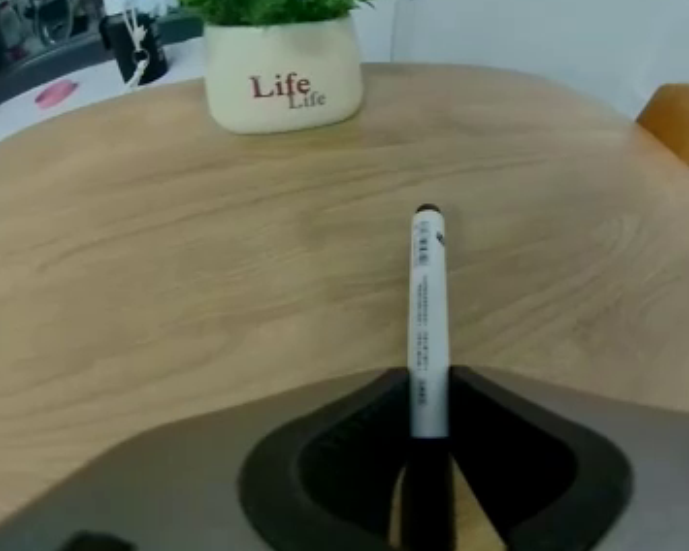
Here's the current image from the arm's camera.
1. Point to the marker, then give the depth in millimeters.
(422, 295), 122mm
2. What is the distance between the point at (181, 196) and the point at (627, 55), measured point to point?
Somewhere around 962mm.
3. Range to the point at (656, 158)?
Somewhere near 205mm.
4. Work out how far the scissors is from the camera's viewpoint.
I can't find the scissors in this picture.
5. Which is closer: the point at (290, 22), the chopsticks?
The camera can't see the chopsticks from here.
